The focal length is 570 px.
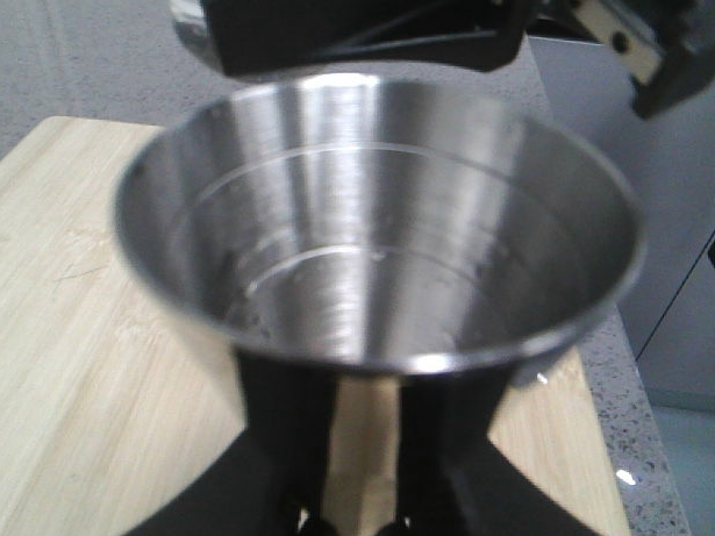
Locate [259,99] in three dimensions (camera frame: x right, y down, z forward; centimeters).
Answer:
(-1.7, -3.0, 10.0)

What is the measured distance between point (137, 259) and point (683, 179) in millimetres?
889

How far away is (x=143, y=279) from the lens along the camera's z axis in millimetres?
75

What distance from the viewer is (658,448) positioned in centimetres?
21.9

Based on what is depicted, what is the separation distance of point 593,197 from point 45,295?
0.219 meters

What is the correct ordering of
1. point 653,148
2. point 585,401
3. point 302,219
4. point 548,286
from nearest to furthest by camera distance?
point 548,286
point 302,219
point 585,401
point 653,148

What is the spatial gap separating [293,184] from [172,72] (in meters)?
0.365

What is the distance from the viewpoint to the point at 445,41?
0.131 meters

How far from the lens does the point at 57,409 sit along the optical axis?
0.646 ft

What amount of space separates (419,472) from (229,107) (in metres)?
0.066

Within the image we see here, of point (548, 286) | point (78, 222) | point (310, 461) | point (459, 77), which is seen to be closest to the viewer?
point (310, 461)

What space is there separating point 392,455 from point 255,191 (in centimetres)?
6.1

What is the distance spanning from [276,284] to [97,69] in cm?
38.0

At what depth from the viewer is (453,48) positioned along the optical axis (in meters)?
0.132

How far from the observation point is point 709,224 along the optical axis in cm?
85.8

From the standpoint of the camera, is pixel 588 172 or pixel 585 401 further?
pixel 585 401

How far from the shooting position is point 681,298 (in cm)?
100.0

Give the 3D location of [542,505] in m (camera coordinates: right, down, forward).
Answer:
(0.022, 0.029, 0.071)

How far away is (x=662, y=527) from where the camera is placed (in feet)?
0.647

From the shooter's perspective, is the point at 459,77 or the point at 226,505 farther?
the point at 459,77

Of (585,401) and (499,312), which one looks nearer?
(499,312)

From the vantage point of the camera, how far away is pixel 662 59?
11.0cm

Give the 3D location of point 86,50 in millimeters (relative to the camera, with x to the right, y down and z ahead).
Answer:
(-211, -169, 446)
